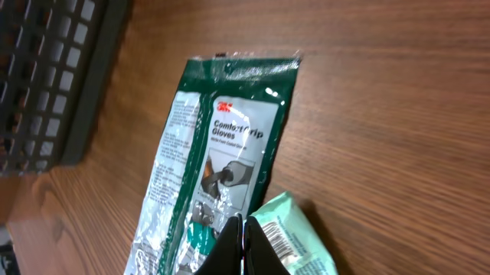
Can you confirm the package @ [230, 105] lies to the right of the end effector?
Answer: Nope
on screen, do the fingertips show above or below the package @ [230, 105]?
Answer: Below
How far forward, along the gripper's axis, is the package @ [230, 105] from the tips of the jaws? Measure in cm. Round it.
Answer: ~14 cm
